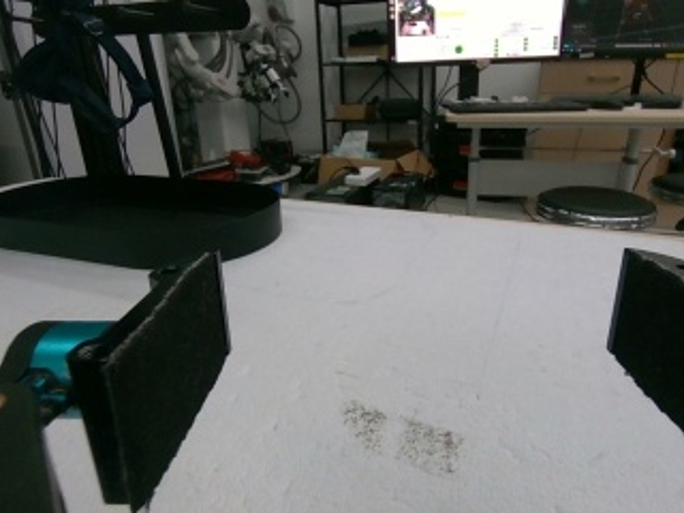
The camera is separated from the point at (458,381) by 8 in.
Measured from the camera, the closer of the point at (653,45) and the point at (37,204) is the point at (37,204).
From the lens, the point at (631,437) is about 7 in away.
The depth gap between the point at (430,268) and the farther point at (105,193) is 8 in.
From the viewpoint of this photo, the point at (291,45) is 129 in away.
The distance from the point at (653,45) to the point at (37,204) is 71 in.
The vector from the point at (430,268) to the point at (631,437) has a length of 7 in.
